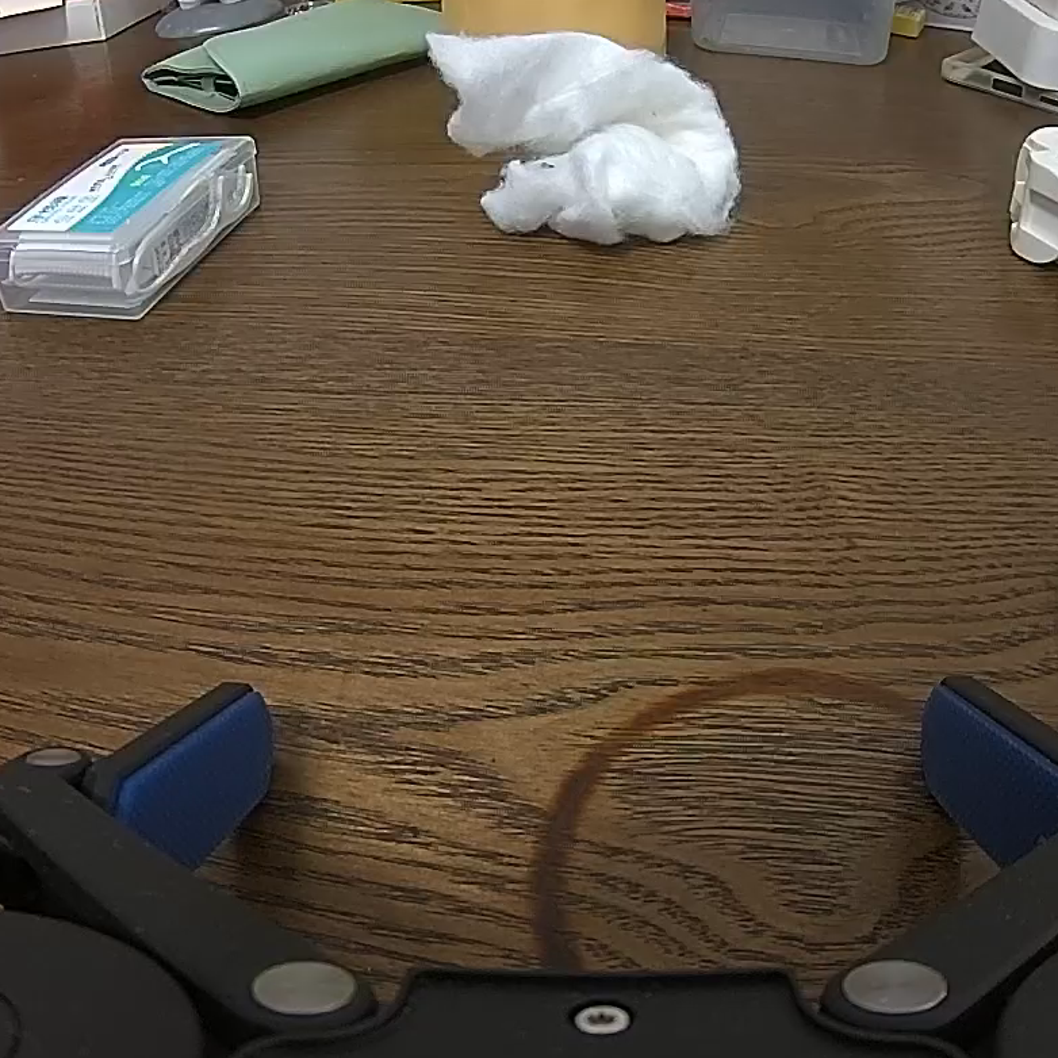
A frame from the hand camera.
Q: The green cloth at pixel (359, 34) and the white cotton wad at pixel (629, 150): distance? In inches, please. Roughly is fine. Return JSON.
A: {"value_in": 9}
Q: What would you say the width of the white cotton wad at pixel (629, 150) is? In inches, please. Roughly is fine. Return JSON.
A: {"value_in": 3}
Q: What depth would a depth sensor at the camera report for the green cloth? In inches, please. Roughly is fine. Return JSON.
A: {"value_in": 17}
